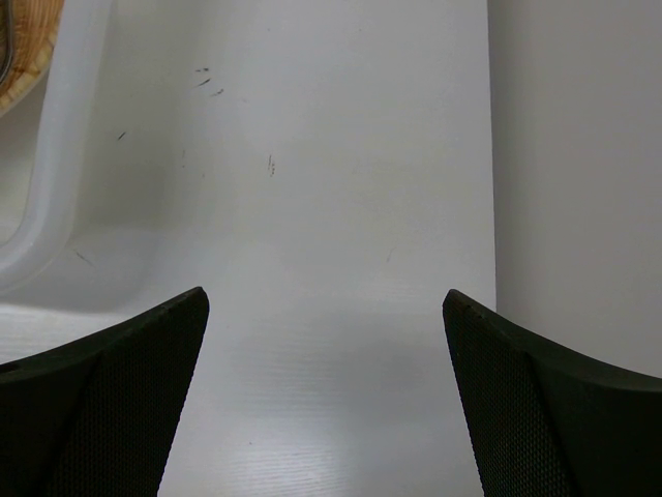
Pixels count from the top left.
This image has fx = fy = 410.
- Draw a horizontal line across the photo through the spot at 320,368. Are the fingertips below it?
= no
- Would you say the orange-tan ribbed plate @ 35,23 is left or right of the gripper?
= left
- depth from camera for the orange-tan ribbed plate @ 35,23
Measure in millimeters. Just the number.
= 281
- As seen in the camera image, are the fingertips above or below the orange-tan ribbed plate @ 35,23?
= below
